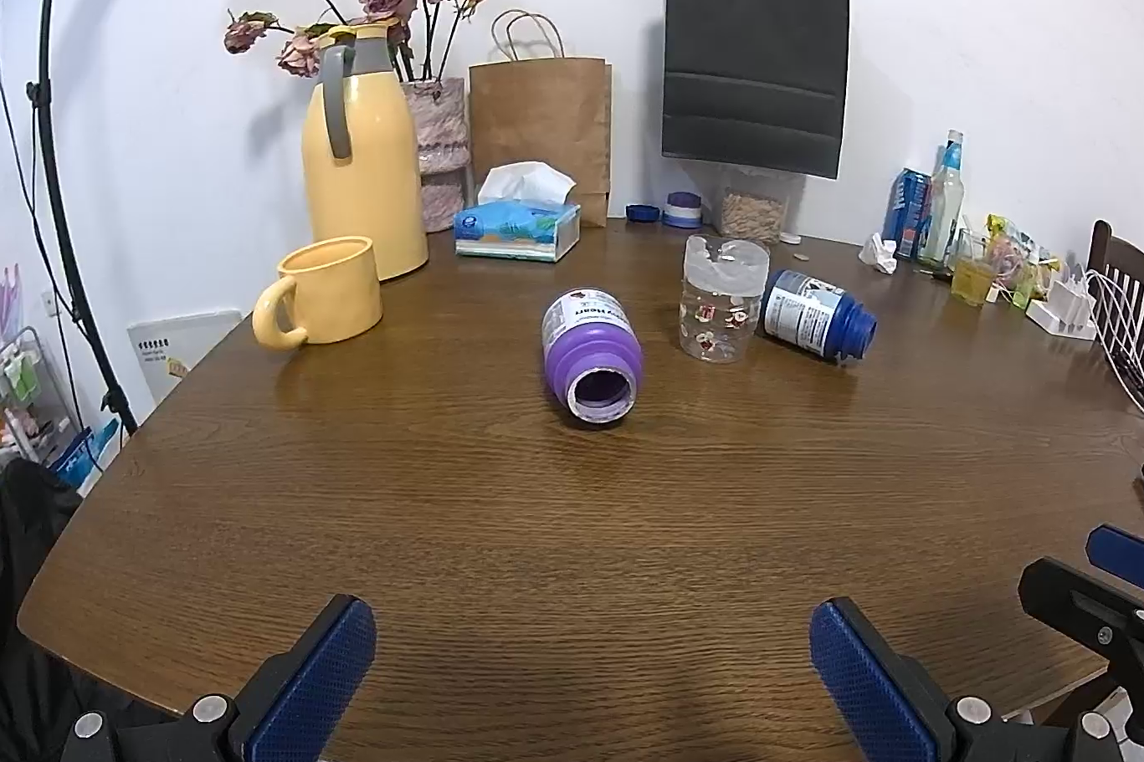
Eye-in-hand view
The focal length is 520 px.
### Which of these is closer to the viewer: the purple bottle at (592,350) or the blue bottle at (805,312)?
purple bottle

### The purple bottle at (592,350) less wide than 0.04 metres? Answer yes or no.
No

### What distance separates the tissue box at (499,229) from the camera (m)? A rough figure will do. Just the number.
0.56

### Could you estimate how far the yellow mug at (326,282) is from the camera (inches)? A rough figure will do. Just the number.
15

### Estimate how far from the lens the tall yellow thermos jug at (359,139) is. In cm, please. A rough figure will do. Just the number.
43

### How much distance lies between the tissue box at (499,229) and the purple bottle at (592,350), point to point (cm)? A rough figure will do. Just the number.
35

